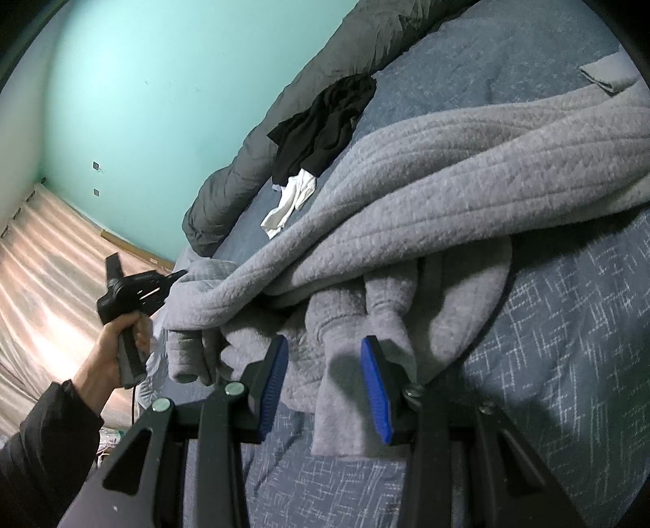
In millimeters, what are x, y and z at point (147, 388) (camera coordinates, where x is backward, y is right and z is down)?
(-835, -789, 489)

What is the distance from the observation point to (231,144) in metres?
1.095

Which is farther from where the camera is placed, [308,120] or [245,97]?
[245,97]

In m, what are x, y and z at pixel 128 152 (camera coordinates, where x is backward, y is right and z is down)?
(-1.061, -1.228, -0.790)

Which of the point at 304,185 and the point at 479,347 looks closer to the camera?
the point at 479,347

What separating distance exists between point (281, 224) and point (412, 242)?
407mm

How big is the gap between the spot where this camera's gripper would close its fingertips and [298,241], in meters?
0.058

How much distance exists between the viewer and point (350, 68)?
0.556 m

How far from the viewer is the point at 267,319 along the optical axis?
188 millimetres

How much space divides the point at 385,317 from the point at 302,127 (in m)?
0.599

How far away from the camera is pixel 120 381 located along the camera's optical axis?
0.244 meters

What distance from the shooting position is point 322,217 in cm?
12.4

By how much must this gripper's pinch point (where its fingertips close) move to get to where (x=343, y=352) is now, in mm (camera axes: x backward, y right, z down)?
(-4, 10, 4)

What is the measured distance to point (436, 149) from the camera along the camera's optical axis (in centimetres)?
9.6

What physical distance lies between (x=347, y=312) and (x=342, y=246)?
43mm

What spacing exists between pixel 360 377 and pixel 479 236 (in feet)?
0.294

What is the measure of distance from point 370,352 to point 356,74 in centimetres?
78.3

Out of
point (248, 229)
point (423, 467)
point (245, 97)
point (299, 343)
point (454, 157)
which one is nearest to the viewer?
point (423, 467)

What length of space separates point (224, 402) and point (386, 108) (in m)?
0.498

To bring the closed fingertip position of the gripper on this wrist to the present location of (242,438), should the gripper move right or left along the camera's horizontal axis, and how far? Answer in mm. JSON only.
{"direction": "left", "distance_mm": 27}

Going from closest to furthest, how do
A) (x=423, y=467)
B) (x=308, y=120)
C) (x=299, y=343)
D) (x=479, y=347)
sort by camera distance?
(x=423, y=467) → (x=479, y=347) → (x=299, y=343) → (x=308, y=120)

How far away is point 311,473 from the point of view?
0.161m

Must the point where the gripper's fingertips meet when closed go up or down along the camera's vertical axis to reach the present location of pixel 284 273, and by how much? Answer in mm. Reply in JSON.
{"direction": "up", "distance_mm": 39}

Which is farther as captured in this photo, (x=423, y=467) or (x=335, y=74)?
(x=335, y=74)

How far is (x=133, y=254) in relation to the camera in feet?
5.525

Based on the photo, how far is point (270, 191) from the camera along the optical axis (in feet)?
2.611

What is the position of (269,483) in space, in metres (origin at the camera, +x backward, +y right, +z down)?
(-0.183, -0.054, 0.205)
